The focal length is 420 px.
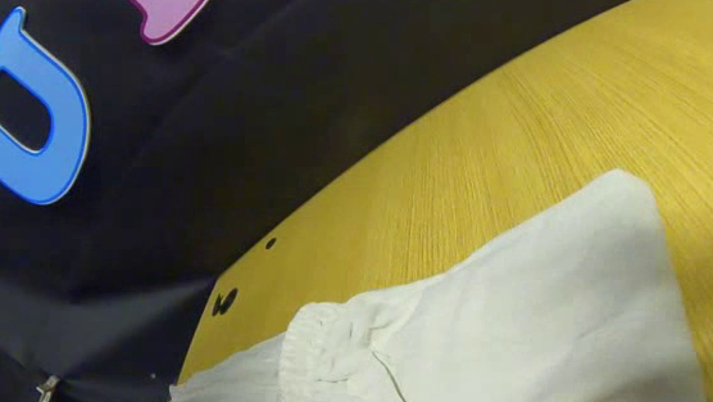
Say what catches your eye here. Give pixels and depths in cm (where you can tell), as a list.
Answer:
- trousers (535, 329): 16.7 cm
- gathered elastic waist (323, 342)

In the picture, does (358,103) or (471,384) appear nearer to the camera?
(471,384)

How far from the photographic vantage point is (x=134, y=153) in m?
0.514

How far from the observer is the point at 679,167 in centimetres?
18.4

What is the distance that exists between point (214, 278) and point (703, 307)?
0.771 metres

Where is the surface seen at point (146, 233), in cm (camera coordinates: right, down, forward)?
(-35.3, 4.6, 61.7)

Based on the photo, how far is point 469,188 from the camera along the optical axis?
13.44 inches

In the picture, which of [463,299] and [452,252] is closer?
[463,299]

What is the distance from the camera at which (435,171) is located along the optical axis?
1.346ft

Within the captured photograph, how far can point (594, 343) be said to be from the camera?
5.43 inches

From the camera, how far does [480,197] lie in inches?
12.61

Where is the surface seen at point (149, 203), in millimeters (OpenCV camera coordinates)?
(-324, -6, 579)

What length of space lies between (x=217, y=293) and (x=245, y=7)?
56.2 centimetres

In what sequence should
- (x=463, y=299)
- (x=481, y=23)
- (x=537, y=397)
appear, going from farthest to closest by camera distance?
(x=481, y=23), (x=463, y=299), (x=537, y=397)

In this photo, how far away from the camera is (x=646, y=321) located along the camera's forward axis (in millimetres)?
127

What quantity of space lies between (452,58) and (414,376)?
0.421 m

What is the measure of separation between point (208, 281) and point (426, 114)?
0.539 metres

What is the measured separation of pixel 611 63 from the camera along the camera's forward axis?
1.045ft
